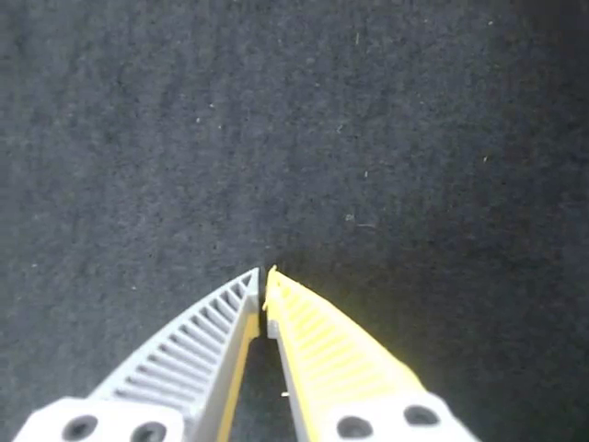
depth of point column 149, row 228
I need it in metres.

0.137 m

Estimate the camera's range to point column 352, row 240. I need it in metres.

0.132 m

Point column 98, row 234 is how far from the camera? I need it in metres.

0.138 m

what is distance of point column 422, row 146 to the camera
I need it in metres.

0.132 m

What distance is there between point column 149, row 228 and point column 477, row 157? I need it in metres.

0.107 m

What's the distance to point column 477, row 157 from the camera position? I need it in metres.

0.131 m

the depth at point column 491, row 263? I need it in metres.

0.128 m

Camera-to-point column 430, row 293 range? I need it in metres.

0.129 m

